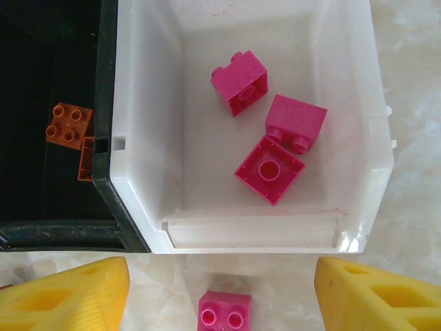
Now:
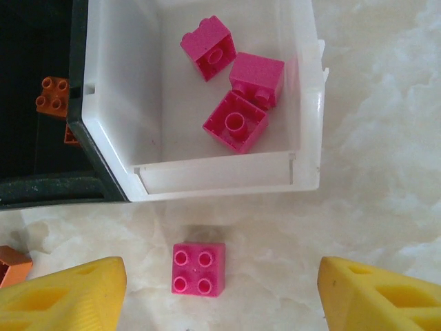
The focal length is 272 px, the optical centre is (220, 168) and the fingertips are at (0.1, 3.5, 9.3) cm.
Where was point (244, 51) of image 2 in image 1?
[280, 89]
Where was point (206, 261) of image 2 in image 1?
[236, 323]
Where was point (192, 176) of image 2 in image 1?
[223, 233]
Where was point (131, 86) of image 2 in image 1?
[158, 129]
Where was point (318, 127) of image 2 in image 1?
[377, 201]
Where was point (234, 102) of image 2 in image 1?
[269, 148]
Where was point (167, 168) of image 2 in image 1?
[197, 224]
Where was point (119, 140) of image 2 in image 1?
[147, 194]
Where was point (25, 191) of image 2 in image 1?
[35, 235]
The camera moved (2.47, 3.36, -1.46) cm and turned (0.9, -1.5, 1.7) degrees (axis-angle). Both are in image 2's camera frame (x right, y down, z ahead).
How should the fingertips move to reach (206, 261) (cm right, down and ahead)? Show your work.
In image 1: (236, 323)
Lens distortion: small
Corrected for the turn = (236, 323) rotated by (-0.9, 1.5, -1.7) degrees = (248, 328)
Parallax in y = 328 - 261 = 67 px
Pixels from centre = 328 - 168 = 160 px
Depth = (focal length * move down - pixels from centre * move ahead) / parallax = (272 * 3.36 - 160 * (-1.46)) / 67 = (913.92 - (-233.6)) / 67 = 1147.52 / 67 = 17.1 cm
Right of the camera = (x - centre x) * depth / focal length = (206 - 220) * 17.1 / 272 = -0.9 cm
Down from the camera = (y - centre y) * depth / focal length = (261 - 168) * 17.1 / 272 = 5.8 cm
From the fingertips = (right, down, depth) - fingertips = (-0.9, 5.8, 17.1) - (0.1, 3.5, 9.3) = (-1.0, 2.3, 7.8) cm
If I closed now, would that point be between the fingertips? no
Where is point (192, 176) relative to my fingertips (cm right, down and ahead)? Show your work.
In image 1: (223, 233)
Lens distortion: small
Corrected for the turn = (223, 233) rotated by (-0.9, 1.5, -1.7) degrees = (232, 237)
Parallax in y = 237 - 176 = 61 px
Pixels from centre = 237 - 168 = 69 px
Depth = (focal length * move down - pixels from centre * move ahead) / parallax = (272 * 3.36 - 69 * (-1.46)) / 61 = (913.92 - (-100.74)) / 61 = 1014.66 / 61 = 16.6 cm
Right of the camera = (x - centre x) * depth / focal length = (192 - 220) * 16.6 / 272 = -1.7 cm
Down from the camera = (y - centre y) * depth / focal length = (176 - 168) * 16.6 / 272 = 0.5 cm
From the fingertips = (right, down, depth) - fingertips = (-1.7, 0.5, 16.6) - (0.1, 3.5, 9.3) = (-1.8, -3.0, 7.3) cm
If I closed now, would that point be between the fingertips? no
